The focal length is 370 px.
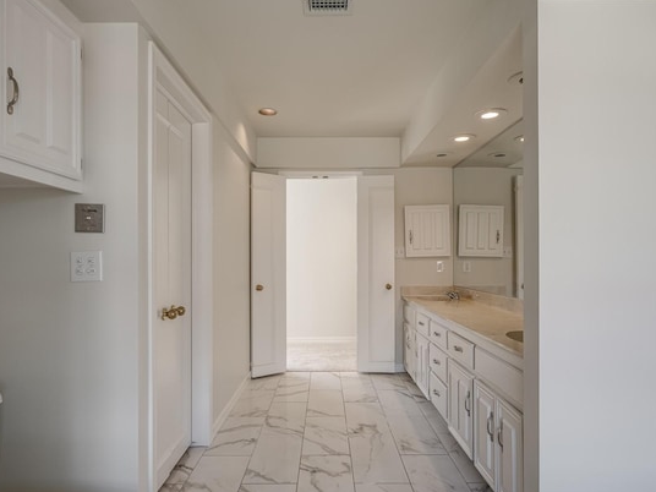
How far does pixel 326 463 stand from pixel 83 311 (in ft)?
5.06

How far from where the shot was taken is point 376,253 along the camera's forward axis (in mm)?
3834

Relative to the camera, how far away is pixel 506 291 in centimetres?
270

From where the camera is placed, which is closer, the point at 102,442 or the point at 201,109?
the point at 102,442

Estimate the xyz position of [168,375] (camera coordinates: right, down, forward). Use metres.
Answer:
(-0.88, 0.72, 2.06)

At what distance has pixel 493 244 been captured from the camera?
2991 millimetres

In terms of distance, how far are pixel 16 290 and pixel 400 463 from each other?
2.10 meters

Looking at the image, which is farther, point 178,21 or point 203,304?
point 203,304

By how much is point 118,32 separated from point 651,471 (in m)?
2.65

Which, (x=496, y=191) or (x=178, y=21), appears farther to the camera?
(x=496, y=191)

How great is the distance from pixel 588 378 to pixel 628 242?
0.52 meters

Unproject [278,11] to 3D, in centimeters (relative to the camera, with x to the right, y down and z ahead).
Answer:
(-25, -119, 196)

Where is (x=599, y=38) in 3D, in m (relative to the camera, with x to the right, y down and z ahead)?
(0.99, -0.75, 1.36)

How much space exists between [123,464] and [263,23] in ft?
7.23

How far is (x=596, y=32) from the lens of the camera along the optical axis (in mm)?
1363

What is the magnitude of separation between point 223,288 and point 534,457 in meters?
2.16

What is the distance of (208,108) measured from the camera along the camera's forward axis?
8.00 feet

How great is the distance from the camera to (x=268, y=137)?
3963mm

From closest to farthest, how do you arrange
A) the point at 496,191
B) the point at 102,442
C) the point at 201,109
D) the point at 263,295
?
the point at 102,442
the point at 201,109
the point at 496,191
the point at 263,295

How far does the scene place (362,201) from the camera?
386 centimetres

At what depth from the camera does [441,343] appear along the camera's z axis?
2.54m

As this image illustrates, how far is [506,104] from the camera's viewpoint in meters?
2.24

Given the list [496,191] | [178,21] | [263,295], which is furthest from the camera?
[263,295]
